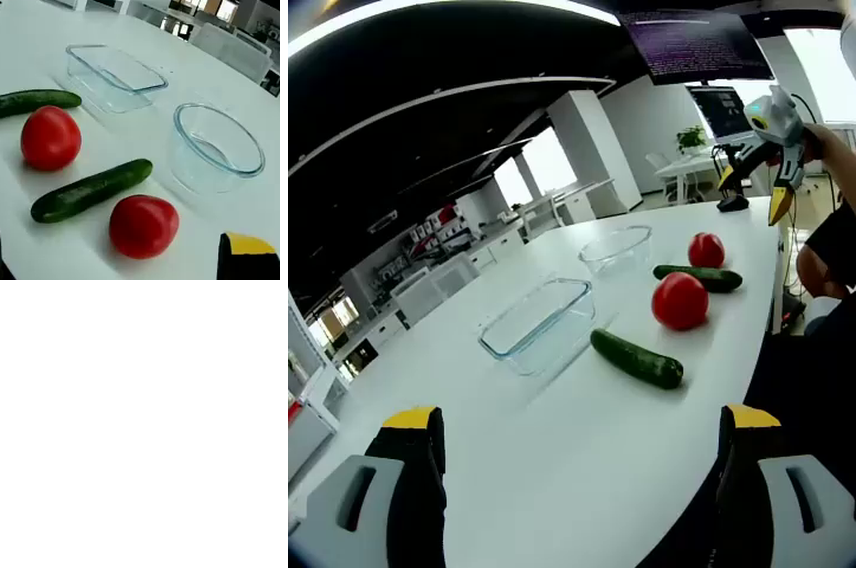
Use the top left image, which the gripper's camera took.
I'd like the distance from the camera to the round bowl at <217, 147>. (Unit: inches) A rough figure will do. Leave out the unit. 16
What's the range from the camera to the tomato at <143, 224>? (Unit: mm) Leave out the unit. 189
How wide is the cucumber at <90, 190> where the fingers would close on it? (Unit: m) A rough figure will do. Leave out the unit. 0.03
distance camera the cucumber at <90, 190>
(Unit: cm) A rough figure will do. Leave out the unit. 23
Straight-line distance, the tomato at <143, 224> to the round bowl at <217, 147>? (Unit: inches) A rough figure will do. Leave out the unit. 11
